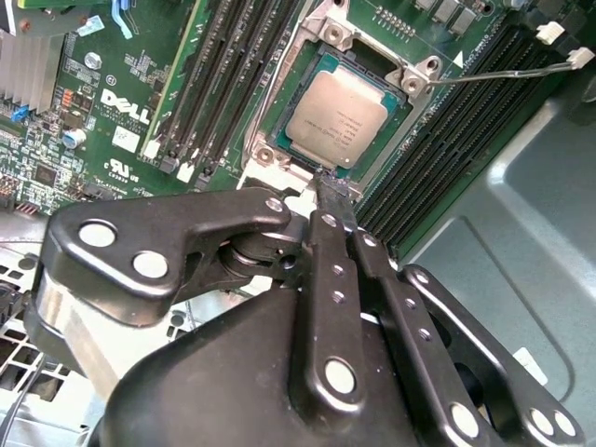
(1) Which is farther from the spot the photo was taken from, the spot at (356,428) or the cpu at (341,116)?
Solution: the cpu at (341,116)
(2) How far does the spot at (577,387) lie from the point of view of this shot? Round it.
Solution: about 5 in
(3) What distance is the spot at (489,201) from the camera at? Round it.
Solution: about 8 in
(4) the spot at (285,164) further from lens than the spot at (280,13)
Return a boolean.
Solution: true
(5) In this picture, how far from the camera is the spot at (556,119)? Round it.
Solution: about 7 in
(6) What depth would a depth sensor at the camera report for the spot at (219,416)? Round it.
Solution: about 2 in
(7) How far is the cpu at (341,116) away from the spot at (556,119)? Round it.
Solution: about 4 in
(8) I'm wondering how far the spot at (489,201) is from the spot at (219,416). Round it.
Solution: about 7 in
